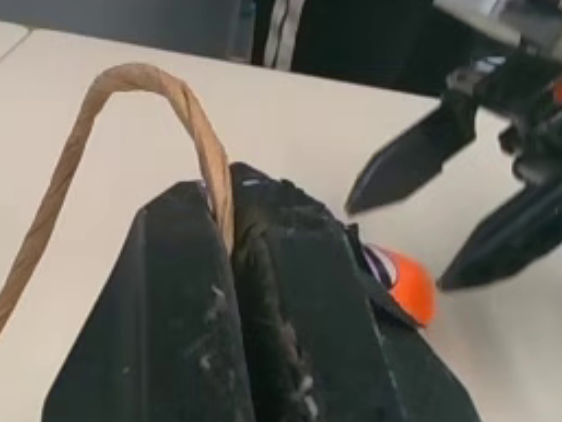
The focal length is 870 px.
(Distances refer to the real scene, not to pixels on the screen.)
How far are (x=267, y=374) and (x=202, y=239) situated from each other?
0.59 inches

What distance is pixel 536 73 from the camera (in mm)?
359

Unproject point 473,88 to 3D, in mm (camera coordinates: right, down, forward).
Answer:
(81, -53, 380)

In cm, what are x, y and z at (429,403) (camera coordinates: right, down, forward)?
(1.1, 1.4, 6.8)

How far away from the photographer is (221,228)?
8.1 cm

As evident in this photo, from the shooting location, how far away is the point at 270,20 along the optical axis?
103.0 centimetres

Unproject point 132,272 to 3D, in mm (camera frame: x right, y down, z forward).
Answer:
(-13, 5, 73)

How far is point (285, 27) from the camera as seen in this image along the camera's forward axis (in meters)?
1.025

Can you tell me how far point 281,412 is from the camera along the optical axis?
6.4cm

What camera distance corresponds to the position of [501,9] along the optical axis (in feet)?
1.119

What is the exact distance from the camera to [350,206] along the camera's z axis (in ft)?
1.269

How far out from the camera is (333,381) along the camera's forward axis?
6.4 cm

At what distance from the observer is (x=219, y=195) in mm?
86
